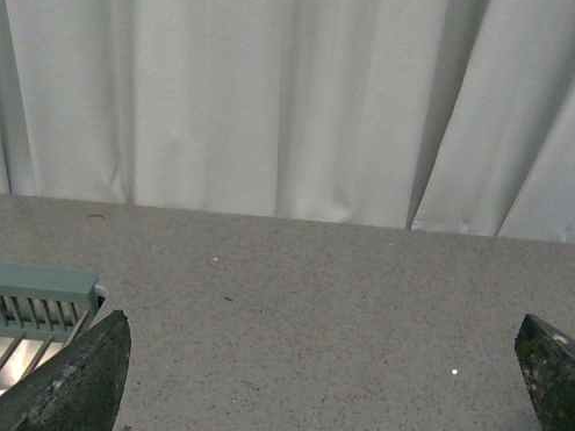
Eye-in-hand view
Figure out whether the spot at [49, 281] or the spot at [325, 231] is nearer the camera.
the spot at [49, 281]
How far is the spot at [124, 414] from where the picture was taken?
37.8 cm
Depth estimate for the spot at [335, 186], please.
64.4 cm
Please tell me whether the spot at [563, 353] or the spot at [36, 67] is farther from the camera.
the spot at [36, 67]
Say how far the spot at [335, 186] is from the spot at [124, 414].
39.3 cm
